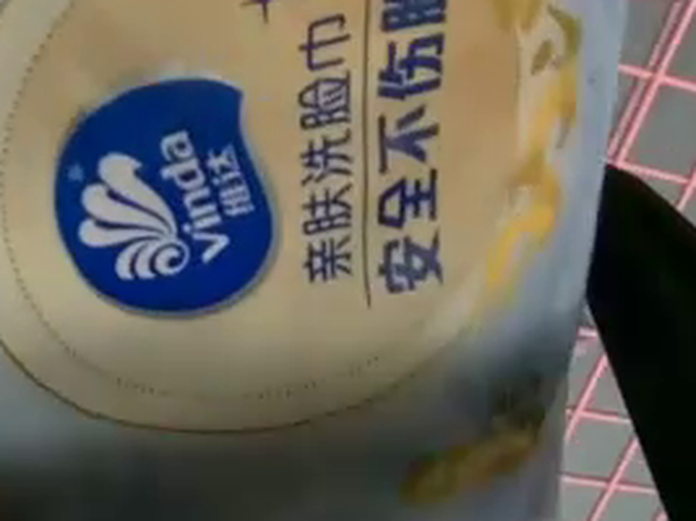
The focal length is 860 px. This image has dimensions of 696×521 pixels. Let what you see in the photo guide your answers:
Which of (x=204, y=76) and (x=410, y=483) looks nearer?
(x=204, y=76)

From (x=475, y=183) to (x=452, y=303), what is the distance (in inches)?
0.49

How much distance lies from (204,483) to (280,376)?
15 millimetres

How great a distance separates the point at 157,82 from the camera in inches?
2.73

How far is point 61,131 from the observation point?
0.226ft

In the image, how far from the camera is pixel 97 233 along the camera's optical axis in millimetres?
73

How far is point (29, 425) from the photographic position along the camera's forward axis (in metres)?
0.080

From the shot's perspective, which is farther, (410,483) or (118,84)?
(410,483)

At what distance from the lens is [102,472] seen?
0.085m

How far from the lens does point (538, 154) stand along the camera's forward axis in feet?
0.283

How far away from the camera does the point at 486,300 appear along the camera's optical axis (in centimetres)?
9.0

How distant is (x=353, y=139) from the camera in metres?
0.078

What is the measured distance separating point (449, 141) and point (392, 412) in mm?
29

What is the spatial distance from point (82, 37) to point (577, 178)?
0.051 meters

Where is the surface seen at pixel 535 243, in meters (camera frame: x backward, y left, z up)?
(-0.090, -0.018, 0.002)

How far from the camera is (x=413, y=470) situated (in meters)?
0.096

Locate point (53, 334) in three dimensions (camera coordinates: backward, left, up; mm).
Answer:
(-76, 28, -7)

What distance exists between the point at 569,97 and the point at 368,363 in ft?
0.105

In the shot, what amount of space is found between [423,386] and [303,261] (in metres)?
0.020

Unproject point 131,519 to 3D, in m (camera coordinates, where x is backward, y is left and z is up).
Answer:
(-0.088, 0.023, -0.028)
